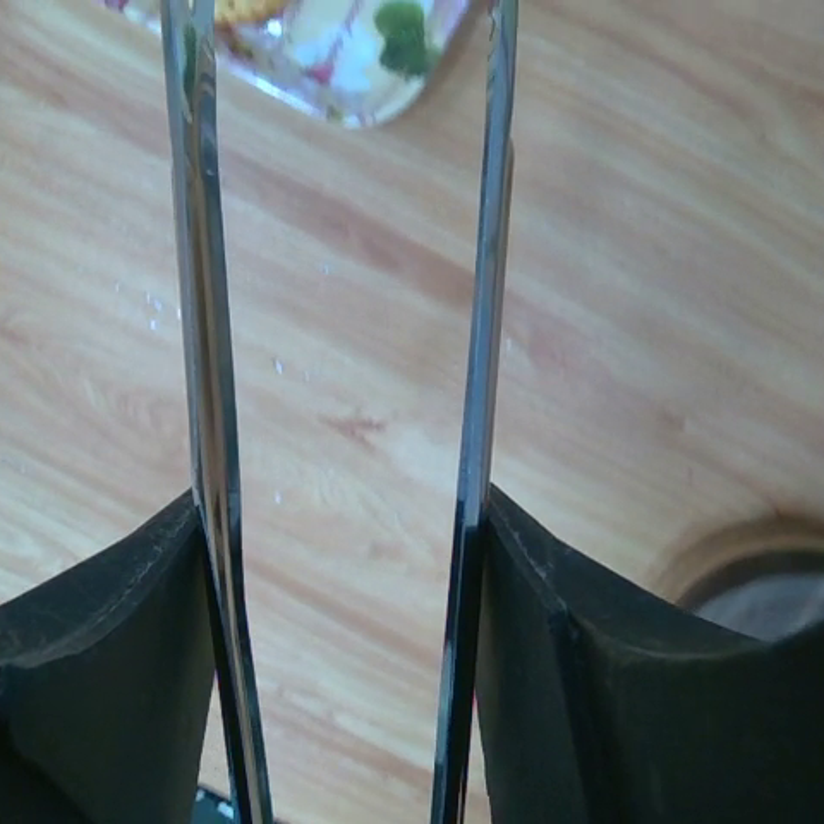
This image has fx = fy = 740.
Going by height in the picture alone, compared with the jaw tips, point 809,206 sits higher.
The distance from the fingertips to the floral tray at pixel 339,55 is 0.149 m.
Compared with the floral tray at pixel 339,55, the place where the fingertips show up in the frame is lower.
